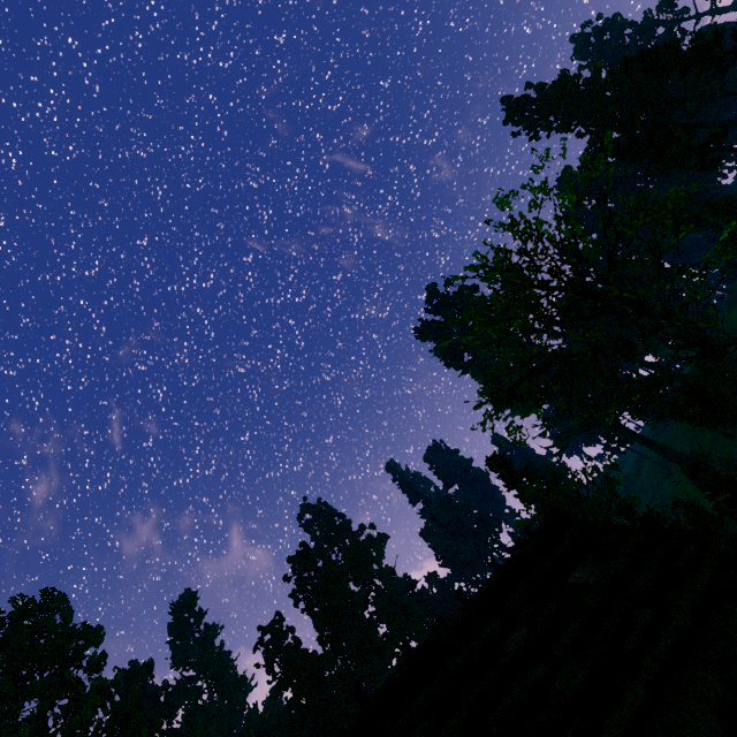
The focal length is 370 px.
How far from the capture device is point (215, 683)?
79250 millimetres

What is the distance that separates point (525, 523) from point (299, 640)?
4955 cm

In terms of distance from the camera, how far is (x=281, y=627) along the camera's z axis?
200 ft

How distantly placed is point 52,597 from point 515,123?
109829 mm

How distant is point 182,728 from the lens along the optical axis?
70188mm

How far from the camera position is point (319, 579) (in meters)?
66.5

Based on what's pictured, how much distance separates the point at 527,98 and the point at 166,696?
13500 centimetres

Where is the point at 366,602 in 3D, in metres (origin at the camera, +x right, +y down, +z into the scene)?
(-0.28, 37.64, 59.19)

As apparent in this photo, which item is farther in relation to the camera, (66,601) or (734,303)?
(734,303)

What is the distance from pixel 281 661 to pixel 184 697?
35.7 metres

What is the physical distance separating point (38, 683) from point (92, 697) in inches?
243

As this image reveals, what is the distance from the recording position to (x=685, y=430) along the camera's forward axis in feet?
238

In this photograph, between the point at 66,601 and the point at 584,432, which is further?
the point at 584,432

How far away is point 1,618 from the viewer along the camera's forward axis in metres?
48.5

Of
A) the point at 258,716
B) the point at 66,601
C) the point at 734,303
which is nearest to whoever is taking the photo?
the point at 66,601

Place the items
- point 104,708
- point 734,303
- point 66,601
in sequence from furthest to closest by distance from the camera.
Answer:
point 734,303 → point 66,601 → point 104,708

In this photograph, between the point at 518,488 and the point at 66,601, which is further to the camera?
the point at 66,601

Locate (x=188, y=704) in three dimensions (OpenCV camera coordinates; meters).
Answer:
(-37.32, 69.52, 76.31)

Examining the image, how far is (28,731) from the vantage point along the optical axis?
38.7 metres

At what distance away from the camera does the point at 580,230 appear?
10.9m

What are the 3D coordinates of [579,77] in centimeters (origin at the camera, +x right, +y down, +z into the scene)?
(3229, -4443, 5631)

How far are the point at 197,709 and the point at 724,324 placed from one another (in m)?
122

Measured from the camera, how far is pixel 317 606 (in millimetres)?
64938
